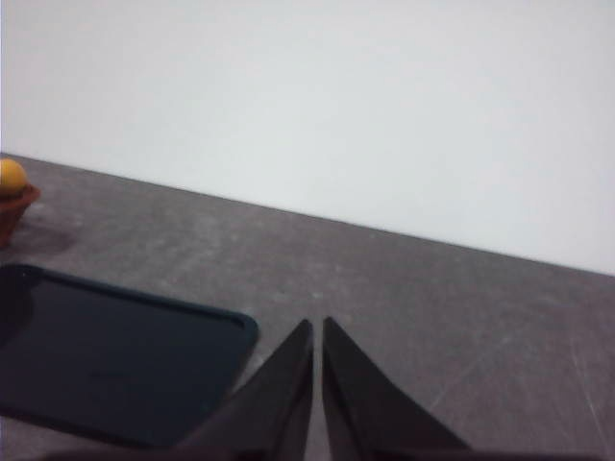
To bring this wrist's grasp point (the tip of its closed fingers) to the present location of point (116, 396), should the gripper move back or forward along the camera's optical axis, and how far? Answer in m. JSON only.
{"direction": "forward", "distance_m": 0.183}

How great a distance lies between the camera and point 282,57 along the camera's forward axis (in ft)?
2.21

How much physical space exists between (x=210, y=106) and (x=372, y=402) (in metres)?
0.70

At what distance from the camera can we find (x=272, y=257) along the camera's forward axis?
0.57 m

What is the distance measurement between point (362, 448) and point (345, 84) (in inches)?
25.99

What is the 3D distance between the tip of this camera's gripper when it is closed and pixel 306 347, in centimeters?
2.1

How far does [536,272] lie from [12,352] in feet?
2.20

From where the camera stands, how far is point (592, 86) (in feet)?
2.05

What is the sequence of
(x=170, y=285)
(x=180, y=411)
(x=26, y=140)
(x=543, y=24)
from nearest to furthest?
(x=180, y=411)
(x=170, y=285)
(x=543, y=24)
(x=26, y=140)

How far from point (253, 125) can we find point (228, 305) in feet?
1.22

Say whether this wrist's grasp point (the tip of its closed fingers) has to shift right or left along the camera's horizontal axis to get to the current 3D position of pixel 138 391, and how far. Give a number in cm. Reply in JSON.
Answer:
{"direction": "left", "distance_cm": 12.8}

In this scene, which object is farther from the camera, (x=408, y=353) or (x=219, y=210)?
(x=219, y=210)

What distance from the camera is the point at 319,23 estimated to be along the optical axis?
2.134 ft

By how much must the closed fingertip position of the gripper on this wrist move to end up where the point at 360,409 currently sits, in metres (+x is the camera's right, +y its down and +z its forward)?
(0.007, 0.002, -0.047)

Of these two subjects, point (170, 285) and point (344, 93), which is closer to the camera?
point (170, 285)

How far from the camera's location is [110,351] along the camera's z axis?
0.35 metres

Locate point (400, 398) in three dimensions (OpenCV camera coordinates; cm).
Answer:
(1.6, 3.1, 8.0)

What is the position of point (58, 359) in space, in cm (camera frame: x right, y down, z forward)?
(-19.5, 9.9, 33.0)

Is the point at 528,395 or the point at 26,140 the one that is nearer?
the point at 528,395

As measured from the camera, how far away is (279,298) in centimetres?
47.5

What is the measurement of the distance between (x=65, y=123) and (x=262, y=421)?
2.765 ft

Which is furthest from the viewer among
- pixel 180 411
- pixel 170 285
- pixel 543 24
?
pixel 543 24

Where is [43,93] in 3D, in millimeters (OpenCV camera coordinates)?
(-470, -235, 753)

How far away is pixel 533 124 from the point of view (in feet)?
2.14

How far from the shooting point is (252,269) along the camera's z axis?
0.53 m

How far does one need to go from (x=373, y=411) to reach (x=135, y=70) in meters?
0.77

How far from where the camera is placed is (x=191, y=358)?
0.36 m
